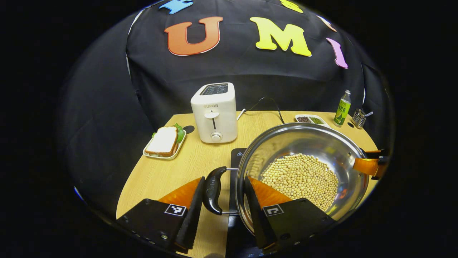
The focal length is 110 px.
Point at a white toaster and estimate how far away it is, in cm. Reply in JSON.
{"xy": [213, 99], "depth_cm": 26.1}
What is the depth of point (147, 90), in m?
0.49
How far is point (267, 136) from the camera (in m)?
0.18
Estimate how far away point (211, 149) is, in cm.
32.2
